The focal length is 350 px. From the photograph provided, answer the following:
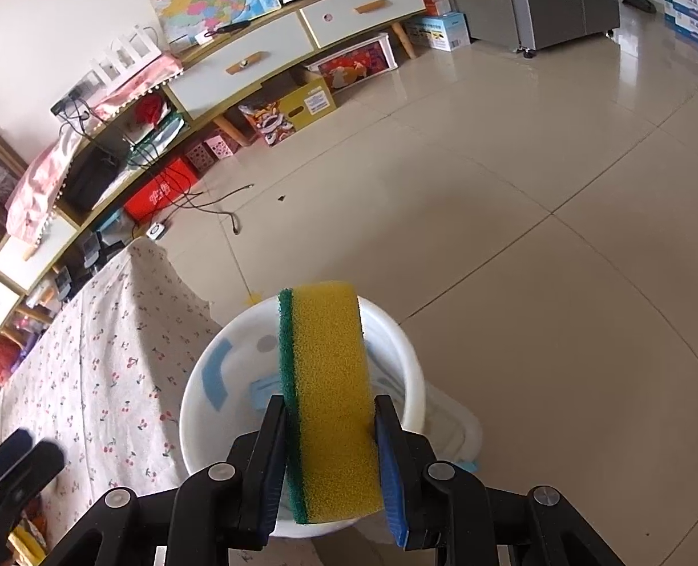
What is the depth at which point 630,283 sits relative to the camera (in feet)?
1.562

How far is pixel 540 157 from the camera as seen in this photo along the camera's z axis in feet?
2.308

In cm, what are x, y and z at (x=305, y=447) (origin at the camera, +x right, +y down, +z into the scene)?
(-1.3, 5.0, 9.8)

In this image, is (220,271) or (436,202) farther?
(220,271)

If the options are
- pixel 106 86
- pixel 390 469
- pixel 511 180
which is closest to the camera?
pixel 390 469

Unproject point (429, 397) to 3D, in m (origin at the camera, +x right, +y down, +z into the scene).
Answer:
(0.092, 0.127, 0.373)

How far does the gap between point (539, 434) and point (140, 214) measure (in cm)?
134.0

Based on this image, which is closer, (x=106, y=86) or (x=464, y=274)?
(x=464, y=274)

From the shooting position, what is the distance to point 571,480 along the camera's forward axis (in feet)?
1.178

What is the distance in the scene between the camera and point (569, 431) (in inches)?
15.68

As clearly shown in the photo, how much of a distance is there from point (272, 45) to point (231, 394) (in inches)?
43.06

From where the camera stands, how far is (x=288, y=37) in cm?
93.3

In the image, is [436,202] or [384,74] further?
[384,74]

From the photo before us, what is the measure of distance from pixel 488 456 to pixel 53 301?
155.2cm

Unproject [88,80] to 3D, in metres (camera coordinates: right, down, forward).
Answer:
(-0.908, -0.764, 0.846)

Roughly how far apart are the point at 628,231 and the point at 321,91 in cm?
97.6

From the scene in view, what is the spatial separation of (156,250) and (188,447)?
358 millimetres

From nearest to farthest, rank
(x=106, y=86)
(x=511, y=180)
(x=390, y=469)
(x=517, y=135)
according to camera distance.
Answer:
(x=390, y=469) < (x=511, y=180) < (x=517, y=135) < (x=106, y=86)

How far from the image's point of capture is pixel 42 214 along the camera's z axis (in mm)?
829

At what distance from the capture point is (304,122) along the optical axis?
1089mm

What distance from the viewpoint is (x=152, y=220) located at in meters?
1.130

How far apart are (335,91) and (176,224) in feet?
2.449

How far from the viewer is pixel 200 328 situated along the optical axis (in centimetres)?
45.0
